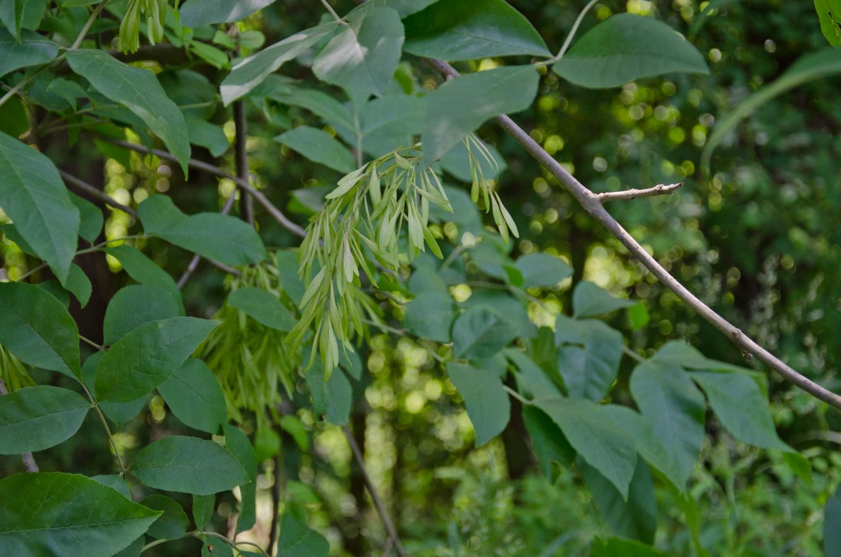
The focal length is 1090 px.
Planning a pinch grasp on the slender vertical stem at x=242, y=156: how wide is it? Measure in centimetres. Roughly 0.9 centimetres
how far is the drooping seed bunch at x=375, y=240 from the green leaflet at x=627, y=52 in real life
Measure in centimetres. Roughly 18.3 centimetres
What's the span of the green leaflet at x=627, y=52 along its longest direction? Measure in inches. Roughly 2.9 inches
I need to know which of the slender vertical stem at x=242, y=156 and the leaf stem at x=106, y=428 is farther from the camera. The slender vertical stem
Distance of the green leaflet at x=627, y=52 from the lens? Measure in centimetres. Roughly 55.2 centimetres
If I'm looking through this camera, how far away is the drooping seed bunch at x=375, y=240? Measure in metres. Roughly 0.639 metres
